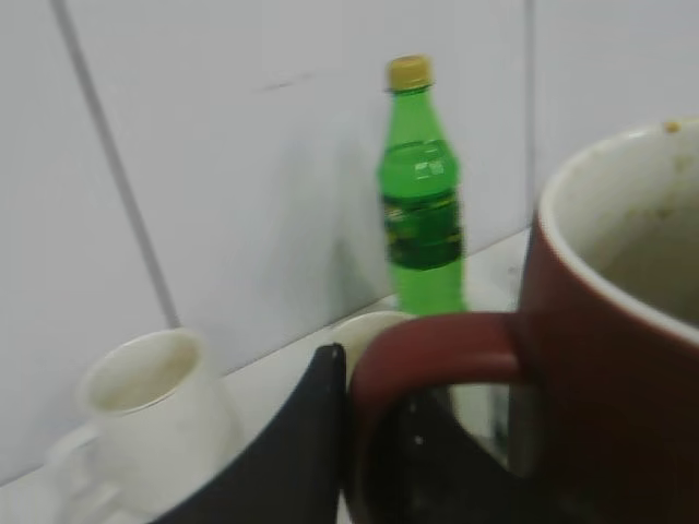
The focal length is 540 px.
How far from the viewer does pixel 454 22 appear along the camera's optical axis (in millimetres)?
476

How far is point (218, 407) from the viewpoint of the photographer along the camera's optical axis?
1.188 feet

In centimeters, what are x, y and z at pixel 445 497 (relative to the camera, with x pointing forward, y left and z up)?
(6.5, -1.2, -3.1)

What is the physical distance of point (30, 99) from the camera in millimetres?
339

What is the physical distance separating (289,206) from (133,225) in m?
0.124

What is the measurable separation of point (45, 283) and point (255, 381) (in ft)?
0.586

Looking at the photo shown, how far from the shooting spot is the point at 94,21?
343 millimetres

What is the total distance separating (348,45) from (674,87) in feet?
1.524

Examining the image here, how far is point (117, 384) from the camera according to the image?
0.376 m

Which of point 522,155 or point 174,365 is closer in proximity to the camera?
point 174,365

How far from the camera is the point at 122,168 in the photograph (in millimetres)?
379

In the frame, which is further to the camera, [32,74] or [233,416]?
[233,416]

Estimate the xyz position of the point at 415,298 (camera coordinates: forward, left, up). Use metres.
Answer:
(0.410, -0.050, -0.042)

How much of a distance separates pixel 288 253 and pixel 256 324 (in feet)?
0.228

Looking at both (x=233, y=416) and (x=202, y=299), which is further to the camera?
(x=202, y=299)

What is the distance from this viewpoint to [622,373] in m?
0.065

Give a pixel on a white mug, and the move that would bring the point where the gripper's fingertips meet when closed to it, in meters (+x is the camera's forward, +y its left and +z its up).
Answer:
[152, 415], offset (0.205, 0.121, -0.068)

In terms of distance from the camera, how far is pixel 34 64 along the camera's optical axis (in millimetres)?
335
